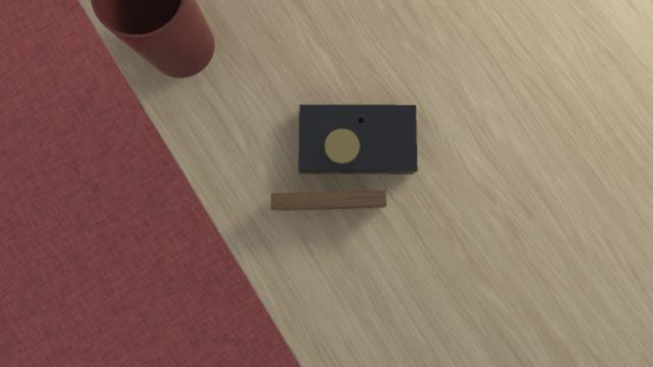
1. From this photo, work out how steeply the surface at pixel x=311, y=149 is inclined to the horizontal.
Around 0°
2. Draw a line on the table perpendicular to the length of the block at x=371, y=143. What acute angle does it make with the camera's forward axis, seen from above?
Around 0°
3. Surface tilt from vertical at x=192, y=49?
Around 2°
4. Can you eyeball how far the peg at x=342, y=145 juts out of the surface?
Around 0.010 meters
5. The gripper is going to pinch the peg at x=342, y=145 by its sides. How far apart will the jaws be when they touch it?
Around 0.039 meters
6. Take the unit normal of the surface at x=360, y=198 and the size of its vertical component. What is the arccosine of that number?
Around 0°
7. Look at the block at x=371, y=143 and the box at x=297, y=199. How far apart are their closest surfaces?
Around 0.023 meters
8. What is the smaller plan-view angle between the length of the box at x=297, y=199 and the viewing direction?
Around 87°
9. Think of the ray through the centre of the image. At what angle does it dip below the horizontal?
Around 84°
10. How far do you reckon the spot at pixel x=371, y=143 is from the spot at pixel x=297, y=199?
Around 0.107 meters
